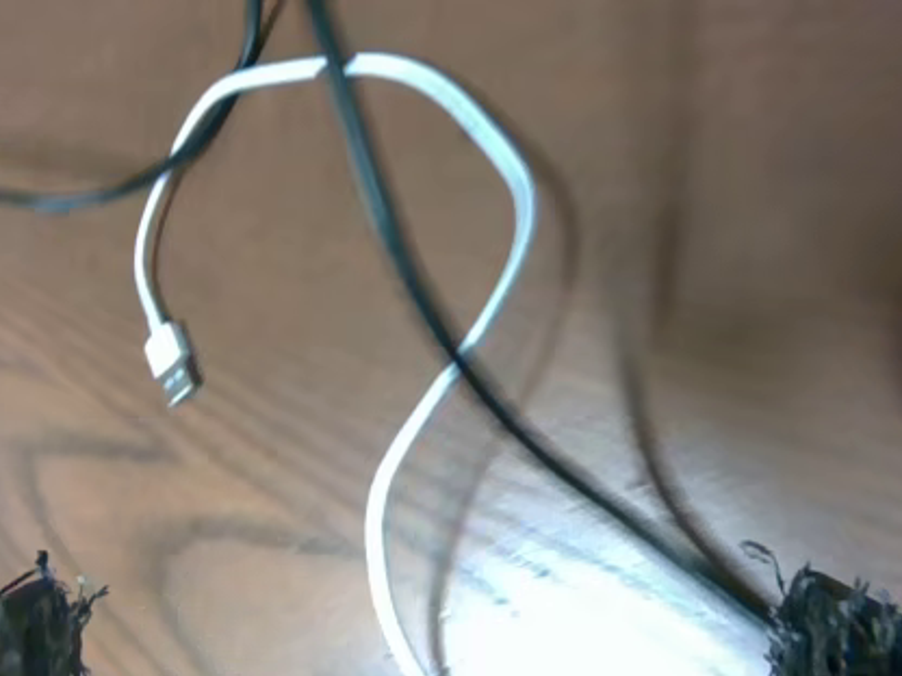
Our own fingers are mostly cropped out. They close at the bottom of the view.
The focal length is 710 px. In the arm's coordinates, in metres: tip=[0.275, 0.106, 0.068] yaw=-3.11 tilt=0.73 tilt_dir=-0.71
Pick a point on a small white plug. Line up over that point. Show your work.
Small white plug: at (168, 345)
Spot straight below the gripper: (604, 548)
Offset right in the picture ≈ -0.157 m
Offset up in the picture ≈ 0.054 m
Picture right, in the arm's axes = (cos(yaw), sin(yaw)) = (cos(-3.11), sin(-3.11)) = (-1.000, -0.032)
Picture up, in the arm's axes = (-sin(yaw), cos(yaw)) = (0.032, -1.000)
Move = offset right * picture right + offset up * picture up = -0.157 * (-1.000, -0.032) + 0.054 * (0.032, -1.000) = (0.159, -0.049) m
New position = tip + move = (0.275, 0.106) + (0.159, -0.049) = (0.434, 0.057) m
Distance to move = sqrt(0.159^2 + (-0.049)^2) = 0.166 m
Lined up already (within 0.02 m)? 0.166 >= 0.02, so no
